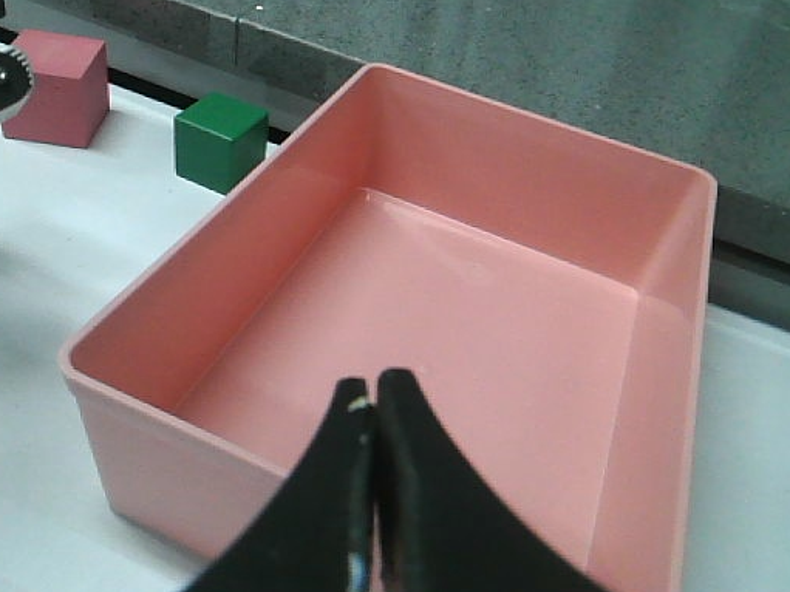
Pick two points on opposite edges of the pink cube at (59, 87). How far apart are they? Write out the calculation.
True size ≈ 8.0 cm
Edge pixels: (52, 142), (66, 36)
Apparent size = √((66 - 52)² + (142 - 36)²) = 107 px
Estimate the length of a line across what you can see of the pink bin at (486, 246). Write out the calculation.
True size ≈ 25.6 cm
Edge pixels: (127, 289), (697, 362)
Apparent size = √((697 - 127)² + (362 - 289)²) = 575 px
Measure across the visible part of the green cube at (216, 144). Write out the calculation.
True size ≈ 6.7 cm
Edge pixels: (202, 185), (233, 99)
Apparent size = √((233 - 202)² + (185 - 99)²) = 91 px
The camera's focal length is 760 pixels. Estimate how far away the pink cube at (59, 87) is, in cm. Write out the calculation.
Distance = focal length · true size / apparent size = 760 · 8.0 / 107 = 56.8 cm
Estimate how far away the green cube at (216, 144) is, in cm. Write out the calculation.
Distance = focal length · true size / apparent size = 760 · 6.7 / 91 = 56.0 cm
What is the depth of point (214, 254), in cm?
38.2
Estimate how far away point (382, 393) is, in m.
0.104
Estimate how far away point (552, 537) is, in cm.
37.6
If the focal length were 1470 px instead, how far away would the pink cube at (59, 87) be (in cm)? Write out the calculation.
Distance = focal length · true size / apparent size = 1470 · 8.0 / 107 = 109.9 cm
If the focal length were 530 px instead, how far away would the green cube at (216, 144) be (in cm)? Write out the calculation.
Distance = focal length · true size / apparent size = 530 · 6.7 / 91 = 39.0 cm
